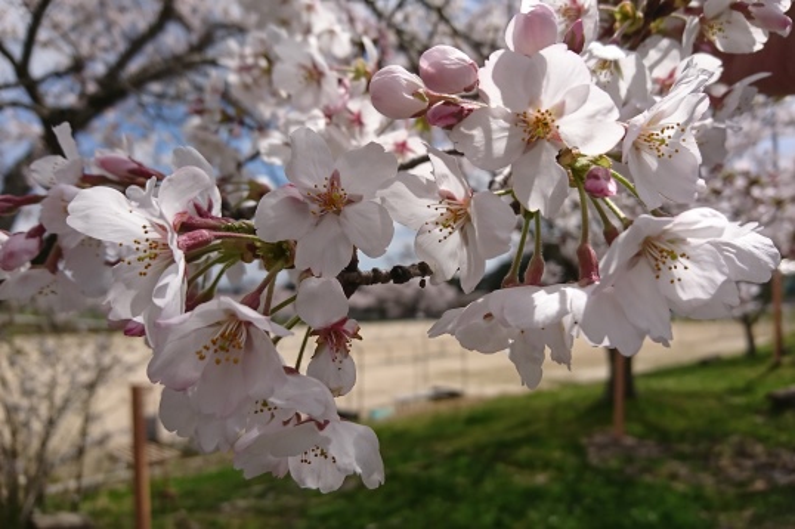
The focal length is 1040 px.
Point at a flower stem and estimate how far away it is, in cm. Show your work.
Pixel: (519, 250)
Edge pixels: (509, 285), (529, 212)
Span in pixels = √((529 - 509)² + (285 - 212)²) = 76 px
Physical span ≈ 1.8 cm
Distance = focal length × physical span / span in pixels = 1040 × 1.8 / 76 = 24.6 cm
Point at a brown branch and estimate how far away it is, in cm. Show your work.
Pixel: (384, 275)
Edge pixels: (337, 280), (432, 271)
Span in pixels = √((432 - 337)² + (280 - 271)²) = 95 px
Physical span ≈ 2.2 cm
Distance = focal length × physical span / span in pixels = 1040 × 2.2 / 95 = 24.1 cm
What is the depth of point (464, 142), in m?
0.216
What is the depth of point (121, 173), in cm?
26.3
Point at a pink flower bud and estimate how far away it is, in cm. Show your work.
Pixel: (124, 167)
Edge pixels: (95, 158), (161, 176)
Span in pixels = √((161 - 95)² + (176 - 158)²) = 68 px
Physical span ≈ 1.7 cm
Distance = focal length × physical span / span in pixels = 1040 × 1.7 / 68 = 26.0 cm
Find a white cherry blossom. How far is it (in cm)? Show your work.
Pixel: (684, 266)
Edge pixels: (596, 288), (775, 248)
Span in pixels = √((775 - 596)² + (288 - 248)²) = 183 px
Physical span ≈ 3.9 cm
Distance = focal length × physical span / span in pixels = 1040 × 3.9 / 183 = 22.2 cm
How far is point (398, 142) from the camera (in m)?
0.323
